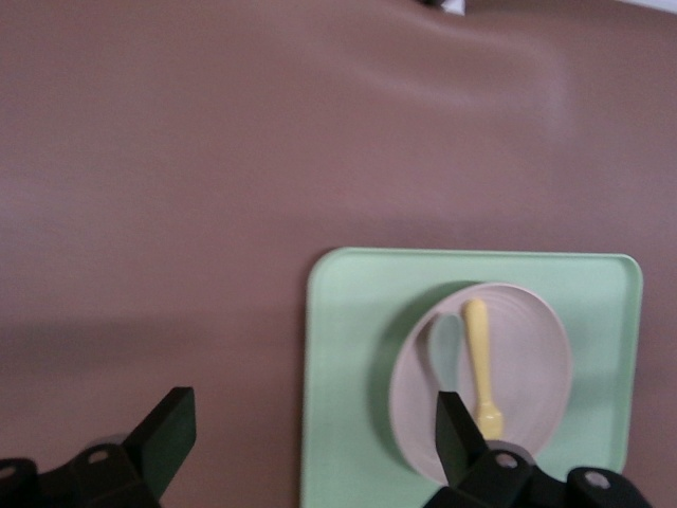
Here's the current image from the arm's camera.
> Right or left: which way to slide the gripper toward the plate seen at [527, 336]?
Right
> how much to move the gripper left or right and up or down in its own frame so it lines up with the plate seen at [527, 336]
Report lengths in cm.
19.2 cm to the right, 3.4 cm down
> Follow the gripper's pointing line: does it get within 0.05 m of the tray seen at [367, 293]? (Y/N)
Y
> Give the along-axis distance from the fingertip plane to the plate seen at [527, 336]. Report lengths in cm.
Approximately 23.4 cm
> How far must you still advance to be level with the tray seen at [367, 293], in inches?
Approximately 7.7 in
